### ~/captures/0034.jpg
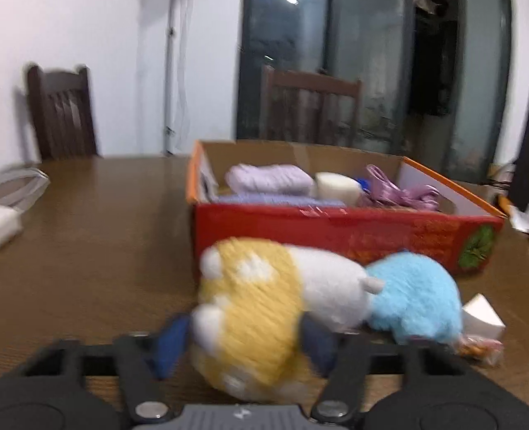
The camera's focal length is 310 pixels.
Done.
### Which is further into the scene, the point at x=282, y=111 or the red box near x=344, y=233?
Farther: the point at x=282, y=111

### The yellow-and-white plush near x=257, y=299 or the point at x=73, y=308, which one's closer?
The yellow-and-white plush near x=257, y=299, by the look of it.

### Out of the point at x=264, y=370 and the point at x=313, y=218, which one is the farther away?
The point at x=313, y=218 sits farther back.

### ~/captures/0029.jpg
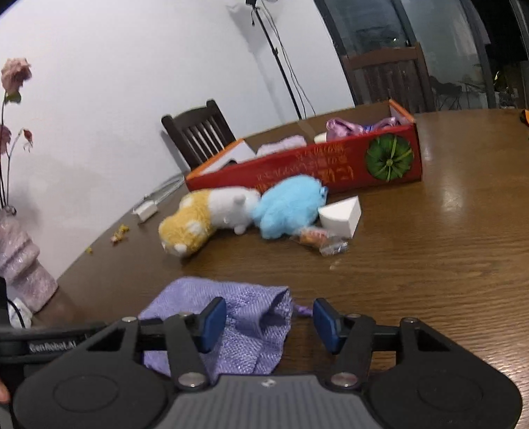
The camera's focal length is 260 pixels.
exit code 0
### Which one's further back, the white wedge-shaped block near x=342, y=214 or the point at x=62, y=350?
The white wedge-shaped block near x=342, y=214 is further.

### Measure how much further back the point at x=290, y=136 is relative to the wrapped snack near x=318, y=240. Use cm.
That's about 29.2 cm.

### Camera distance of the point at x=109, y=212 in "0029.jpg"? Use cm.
The camera is 71.1 cm from the point at x=109, y=212 in "0029.jpg".

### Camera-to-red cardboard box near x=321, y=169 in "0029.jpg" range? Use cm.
Maybe 29.7 cm.

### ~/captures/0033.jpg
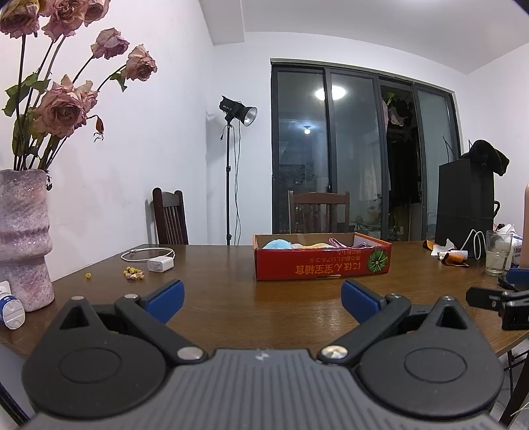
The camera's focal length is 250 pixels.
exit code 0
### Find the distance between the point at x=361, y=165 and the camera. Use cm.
Estimated at 229.1 cm.

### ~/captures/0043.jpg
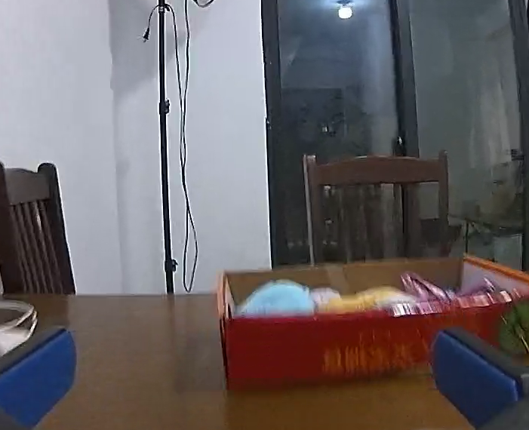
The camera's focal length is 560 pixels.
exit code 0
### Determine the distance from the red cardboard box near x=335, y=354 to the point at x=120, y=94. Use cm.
About 183.1 cm.

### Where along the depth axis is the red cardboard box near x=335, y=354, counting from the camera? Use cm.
Somewhere near 48.6 cm.

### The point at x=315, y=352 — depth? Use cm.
Maybe 48.4 cm.

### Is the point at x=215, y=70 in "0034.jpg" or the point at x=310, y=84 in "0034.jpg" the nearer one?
It's the point at x=310, y=84 in "0034.jpg".

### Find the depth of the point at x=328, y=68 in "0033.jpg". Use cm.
Its depth is about 215.0 cm.

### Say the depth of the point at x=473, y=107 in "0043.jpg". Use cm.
Estimated at 228.9 cm.

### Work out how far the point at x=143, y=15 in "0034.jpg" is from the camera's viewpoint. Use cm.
I'd say 142.6 cm.

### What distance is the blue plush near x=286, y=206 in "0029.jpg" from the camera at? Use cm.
The depth is 25.8 cm.

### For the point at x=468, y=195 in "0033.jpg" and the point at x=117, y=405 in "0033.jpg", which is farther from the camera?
The point at x=468, y=195 in "0033.jpg", by depth.

